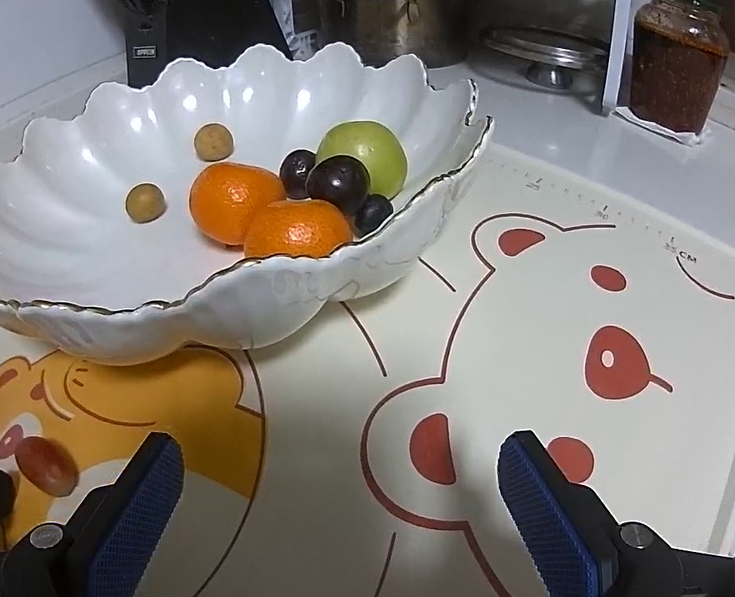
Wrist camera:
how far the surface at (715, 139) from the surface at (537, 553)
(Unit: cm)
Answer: 51.9 centimeters
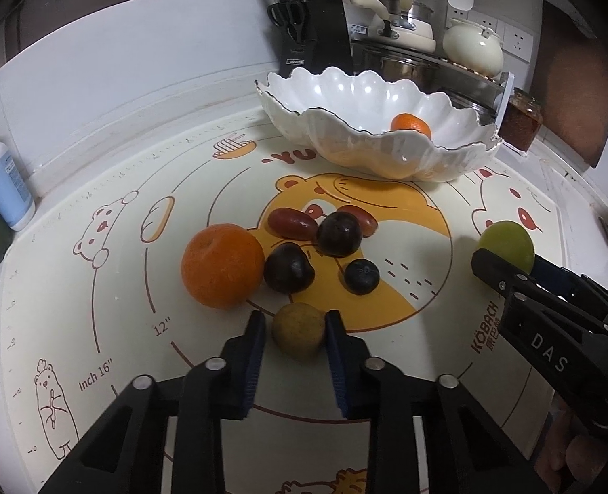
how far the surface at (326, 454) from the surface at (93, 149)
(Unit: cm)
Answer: 45.5 centimeters
